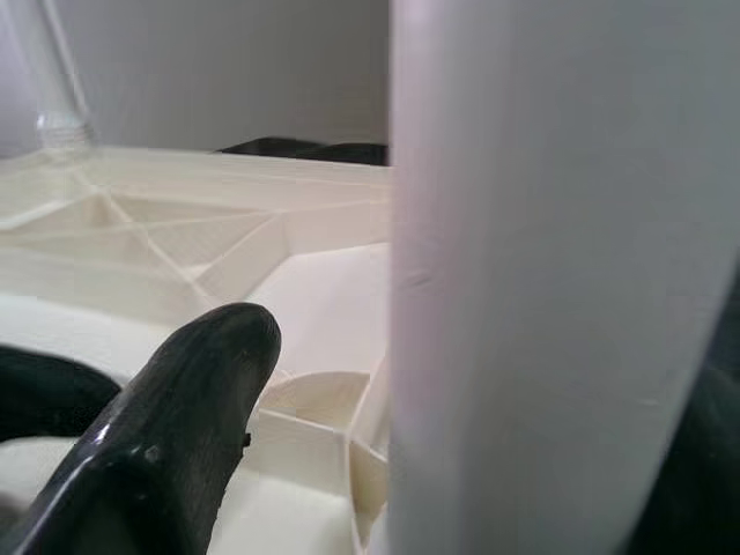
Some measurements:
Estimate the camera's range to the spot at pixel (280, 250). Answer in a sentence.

The depth is 31.4 centimetres.

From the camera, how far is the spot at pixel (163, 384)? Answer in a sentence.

It's 6.2 centimetres away.

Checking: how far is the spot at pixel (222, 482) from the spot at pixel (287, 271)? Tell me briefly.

Straight line: 23.6 centimetres.

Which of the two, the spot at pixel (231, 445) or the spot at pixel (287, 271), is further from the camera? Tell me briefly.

The spot at pixel (287, 271).

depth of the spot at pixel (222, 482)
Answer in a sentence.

I'd estimate 6.9 centimetres.

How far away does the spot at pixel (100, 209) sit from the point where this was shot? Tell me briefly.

About 39.5 centimetres.

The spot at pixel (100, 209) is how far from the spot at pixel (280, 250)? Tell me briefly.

19.1 centimetres

